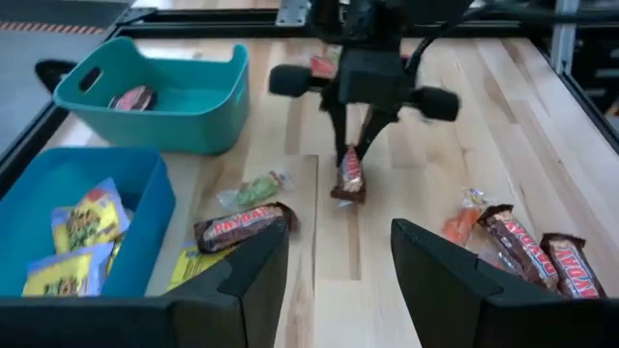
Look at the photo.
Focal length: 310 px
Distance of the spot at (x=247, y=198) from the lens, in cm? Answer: 33.7 cm.
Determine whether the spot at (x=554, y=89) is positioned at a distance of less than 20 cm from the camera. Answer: no
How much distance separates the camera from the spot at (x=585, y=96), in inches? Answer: 17.3 in from the camera.
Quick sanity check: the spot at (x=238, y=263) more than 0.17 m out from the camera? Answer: no
